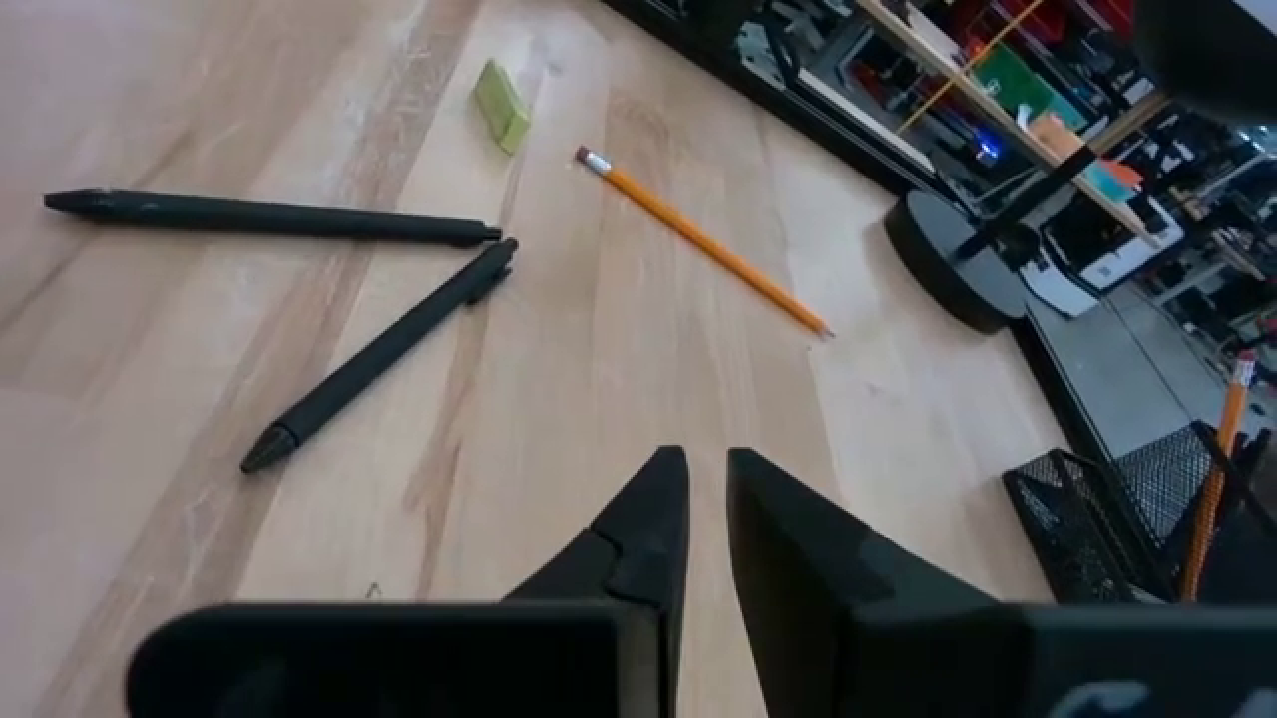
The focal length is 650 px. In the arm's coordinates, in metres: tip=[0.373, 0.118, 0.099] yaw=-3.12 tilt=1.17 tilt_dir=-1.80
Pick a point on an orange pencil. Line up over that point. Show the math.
Orange pencil: pixel (591, 158)
Spot straight below the gripper: (478, 662)
Error right in the image ≈ 0.015 m
Error up in the image ≈ 0.267 m
Image right, in the arm's axes = (cos(yaw), sin(yaw)) = (cos(-3.12), sin(-3.12)) = (-1.000, -0.022)
Image up, in the arm's axes = (-sin(yaw), cos(yaw)) = (0.022, -1.000)
Move = error right · image right + error up · image up = 0.015 · (-1.000, -0.022) + 0.267 · (0.022, -1.000) = (-0.009, -0.267) m
New position = tip + move = (0.373, 0.118) + (-0.009, -0.267) = (0.364, -0.149) m
Distance to move = √((-0.009)² + (-0.267)²) = 0.267 m
Lined up before the move (within 0.02 m)? 0.267 ≥ 0.02, so no
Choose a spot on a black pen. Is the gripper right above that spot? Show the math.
Black pen: pixel (481, 276)
Spot straight below the gripper: (478, 662)
Error right in the image ≈ -0.027 m
Error up in the image ≈ 0.139 m
Image right, in the arm's axes = (cos(yaw), sin(yaw)) = (cos(-3.12), sin(-3.12)) = (-1.000, -0.022)
Image up, in the arm's axes = (-sin(yaw), cos(yaw)) = (0.022, -1.000)
Move = error right · image right + error up · image up = -0.027 · (-1.000, -0.022) + 0.139 · (0.022, -1.000) = (0.030, -0.138) m
New position = tip + move = (0.373, 0.118) + (0.030, -0.138) = (0.403, -0.020) m
Distance to move = √(0.030² + (-0.138)²) = 0.141 m
Lined up (within 0.02 m)? 0.141 ≥ 0.02, so no
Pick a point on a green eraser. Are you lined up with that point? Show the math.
Green eraser: pixel (503, 108)
Spot straight below the gripper: (478, 662)
Error right in the image ≈ -0.040 m, ignoring height (the point only appears right of the landing spot because of the viewpoint)
Error up in the image ≈ 0.252 m
Image right, in the arm's axes = (cos(yaw), sin(yaw)) = (cos(-3.12), sin(-3.12)) = (-1.000, -0.022)
Image up, in the arm's axes = (-sin(yaw), cos(yaw)) = (0.022, -1.000)
Move = error right · image right + error up · image up = -0.040 · (-1.000, -0.022) + 0.252 · (0.022, -1.000) = (0.046, -0.251) m
New position = tip + move = (0.373, 0.118) + (0.046, -0.251) = (0.419, -0.133) m
Distance to move = √(0.046² + (-0.251)²) = 0.255 m
Lined up (within 0.02 m)? 0.255 ≥ 0.02, so no
